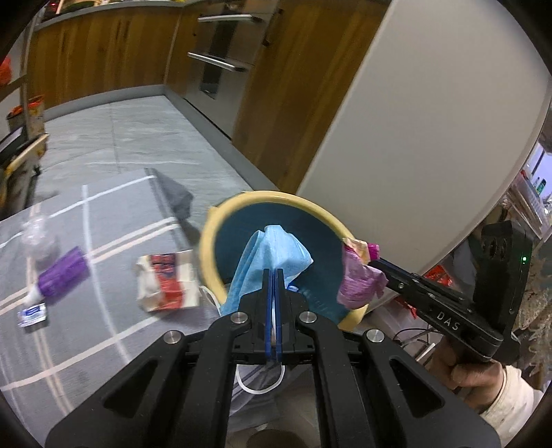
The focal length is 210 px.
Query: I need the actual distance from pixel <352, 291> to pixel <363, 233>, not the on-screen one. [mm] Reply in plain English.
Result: That's roughly 242 mm.
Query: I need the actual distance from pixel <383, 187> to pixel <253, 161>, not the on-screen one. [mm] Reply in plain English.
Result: That's roughly 500 mm.
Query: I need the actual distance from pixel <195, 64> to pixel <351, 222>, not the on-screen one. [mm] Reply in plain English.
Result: That's roughly 1092 mm.
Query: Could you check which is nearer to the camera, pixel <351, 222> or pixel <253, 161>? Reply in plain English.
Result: Pixel <351, 222> sits closer.
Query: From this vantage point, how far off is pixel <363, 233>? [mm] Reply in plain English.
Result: The camera is 381 mm from pixel <363, 233>.
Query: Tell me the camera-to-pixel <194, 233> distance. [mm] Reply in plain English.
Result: Maybe 576 mm.
